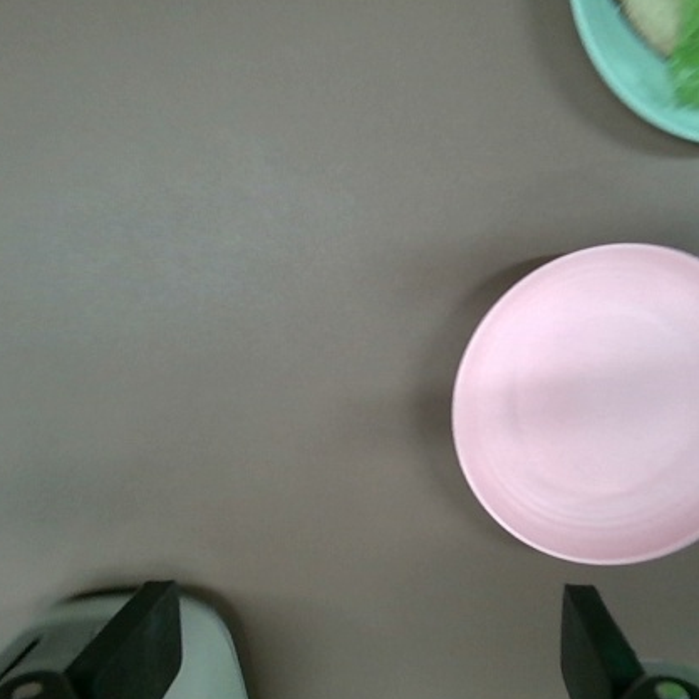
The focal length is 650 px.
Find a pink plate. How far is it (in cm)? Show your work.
Position in the image: (619, 383)
Edges: (617, 245), (617, 562)
Size in the image = 562 - 245 = 317 px
Real size: about 19.8 cm
Depth = focal length * real size / size in the image = 650 * 19.8 / 317 = 40.6 cm
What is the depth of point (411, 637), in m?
0.447
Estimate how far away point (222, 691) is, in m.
0.403
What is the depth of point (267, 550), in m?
0.434
